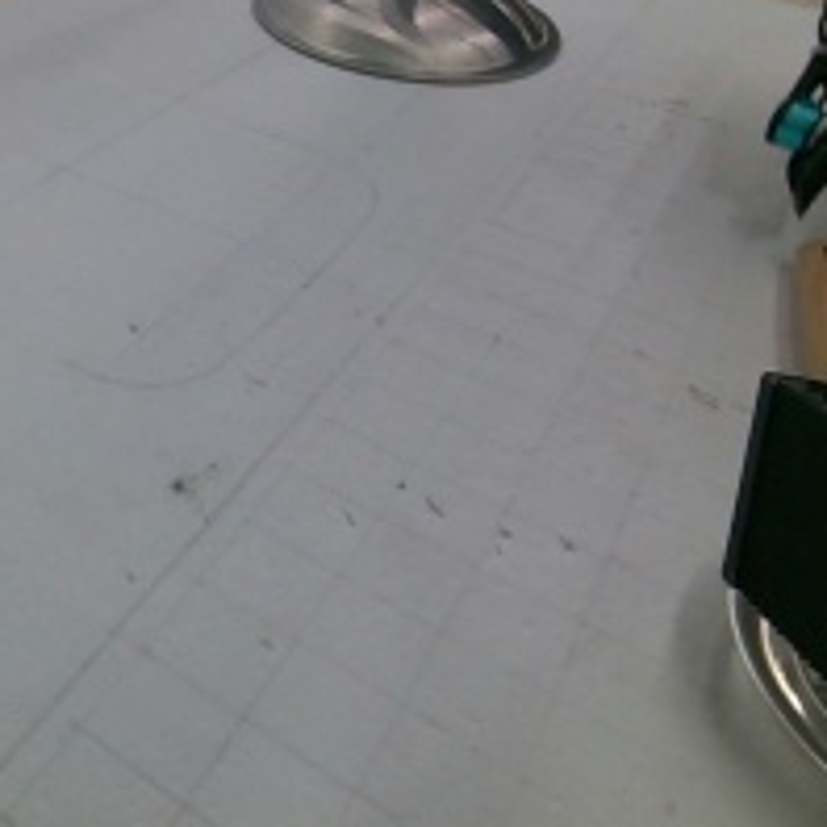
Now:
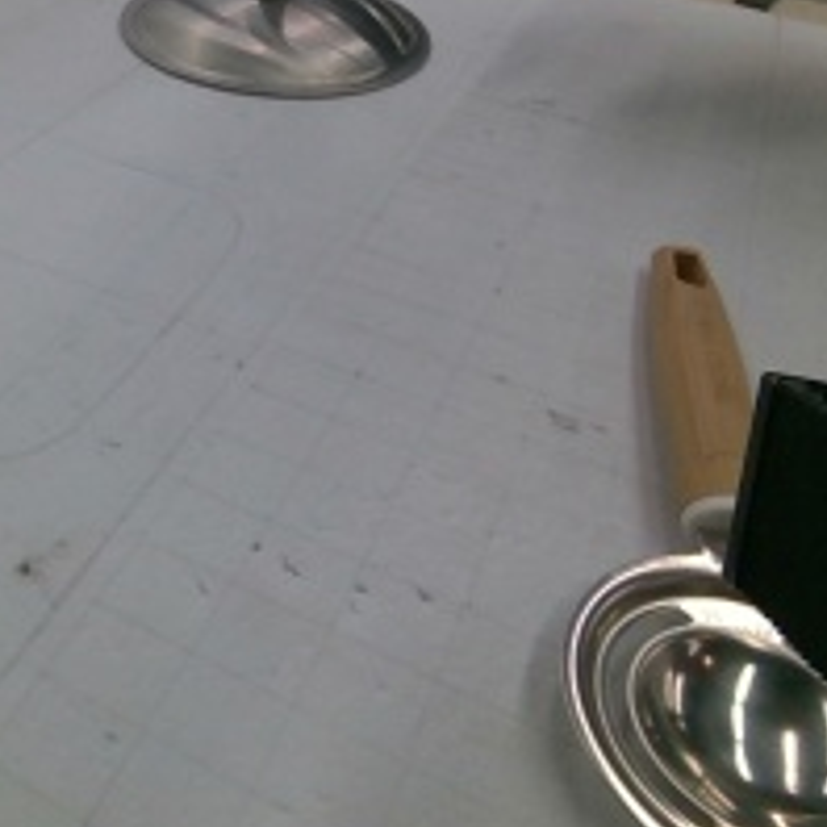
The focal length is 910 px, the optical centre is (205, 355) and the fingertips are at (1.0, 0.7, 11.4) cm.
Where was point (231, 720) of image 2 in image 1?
[382, 639]
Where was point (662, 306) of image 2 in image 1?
[812, 297]
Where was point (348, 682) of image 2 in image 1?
[496, 616]
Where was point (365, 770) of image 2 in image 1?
[515, 697]
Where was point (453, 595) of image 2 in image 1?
[596, 547]
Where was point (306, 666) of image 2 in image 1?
[454, 597]
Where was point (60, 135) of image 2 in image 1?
[198, 103]
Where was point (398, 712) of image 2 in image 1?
[546, 647]
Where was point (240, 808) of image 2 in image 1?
[392, 718]
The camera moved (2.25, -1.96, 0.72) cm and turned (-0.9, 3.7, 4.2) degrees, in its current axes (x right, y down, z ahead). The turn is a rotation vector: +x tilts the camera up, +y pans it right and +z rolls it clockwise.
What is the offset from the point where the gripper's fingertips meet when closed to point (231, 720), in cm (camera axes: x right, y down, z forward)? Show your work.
Same point in image 1: (382, 639)
Lens distortion: small
Without the rotation = (382, 639) rotated by (0.9, -3.7, -4.2) degrees = (340, 609)
Parallax in y = 609 − 720 = -111 px
Pixels from centre = 609 − 355 = 254 px
Depth = (focal length × move down − pixels from centre × move ahead) / parallax = (910 × (-1.96) − 254 × 0.72) / (-111) = (-1783.6 − 182.88) / (-111) = -1966.48 / (-111) = 17.7 cm
Right of the camera = (x − centre x) × depth / focal length = (231 − 205) × 17.7 / 910 = 0.5 cm
Down from the camera = (y − centre y) × depth / focal length = (720 − 355) × 17.7 / 910 = 7.1 cm
Offset = (right, down, depth) − fingertips = (0.5, 7.1, 17.7) − (1.0, 0.7, 11.4) = (-0.5, 6.4, 6.3) cm
Between the fingers? no
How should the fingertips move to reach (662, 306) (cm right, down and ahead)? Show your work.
Same point in image 1: (812, 297)
Lens distortion: small
Without the rotation = (812, 297) rotated by (0.9, -3.7, -4.2) degrees = (725, 245)
Parallax in x = 725 − 662 = 63 px
Pixels from centre = 725 − 205 = 520 px
Depth = (focal length × move right − pixels from centre × move ahead) / parallax = (910 × 2.25 − 520 × 0.72) / 63 = (2047.5 − 374.4) / 63 = 1673.1 / 63 = 26.6 cm
Right of the camera = (x − centre x) × depth / focal length = (662 − 205) × 26.6 / 910 = 13.4 cm
Down from the camera = (y − centre y) × depth / focal length = (306 − 355) × 26.6 / 910 = -1.4 cm
Offset = (right, down, depth) − fingertips = (13.4, -1.4, 26.6) − (1.0, 0.7, 11.4) = (12.4, -2.1, 15.2) cm
Between the fingers? no
